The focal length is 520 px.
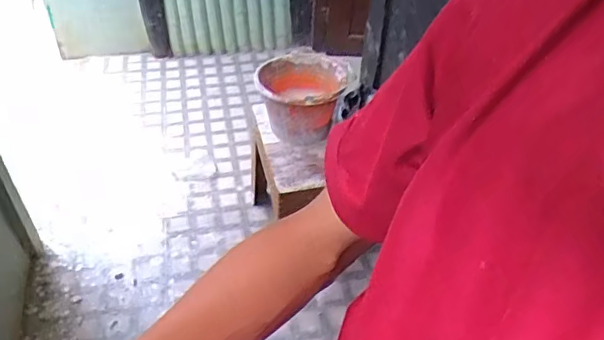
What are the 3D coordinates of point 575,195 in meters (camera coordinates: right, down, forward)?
(0.103, 0.009, 0.196)

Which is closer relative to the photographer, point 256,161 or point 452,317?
point 452,317

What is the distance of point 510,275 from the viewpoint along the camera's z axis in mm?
223

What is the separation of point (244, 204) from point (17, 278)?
793 millimetres

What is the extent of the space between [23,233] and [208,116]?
2.966ft

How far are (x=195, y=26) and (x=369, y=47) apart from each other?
0.908 meters

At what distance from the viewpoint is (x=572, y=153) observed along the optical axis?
201 mm

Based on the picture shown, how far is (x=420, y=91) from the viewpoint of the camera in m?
0.301

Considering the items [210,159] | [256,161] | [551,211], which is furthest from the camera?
[210,159]

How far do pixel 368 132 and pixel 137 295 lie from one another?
1.487 m

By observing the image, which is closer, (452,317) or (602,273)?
(602,273)

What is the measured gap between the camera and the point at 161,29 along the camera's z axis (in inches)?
92.40

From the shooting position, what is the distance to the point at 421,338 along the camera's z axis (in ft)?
0.898

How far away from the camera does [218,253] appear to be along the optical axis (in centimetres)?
180.7

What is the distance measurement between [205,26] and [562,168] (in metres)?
2.179

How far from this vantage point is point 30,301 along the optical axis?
1567 millimetres

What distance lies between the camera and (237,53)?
96.20 inches

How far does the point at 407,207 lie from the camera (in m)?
0.284

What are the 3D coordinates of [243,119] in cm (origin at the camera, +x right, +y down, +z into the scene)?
(-25.7, -22.1, 227.5)

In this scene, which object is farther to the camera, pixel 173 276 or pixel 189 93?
pixel 189 93

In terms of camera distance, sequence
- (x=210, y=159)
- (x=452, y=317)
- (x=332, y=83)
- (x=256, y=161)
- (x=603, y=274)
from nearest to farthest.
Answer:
(x=603, y=274) < (x=452, y=317) < (x=332, y=83) < (x=256, y=161) < (x=210, y=159)

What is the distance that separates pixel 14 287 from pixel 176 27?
52.66 inches

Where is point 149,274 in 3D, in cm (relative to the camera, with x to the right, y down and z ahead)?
(-50.5, 34.4, 172.2)
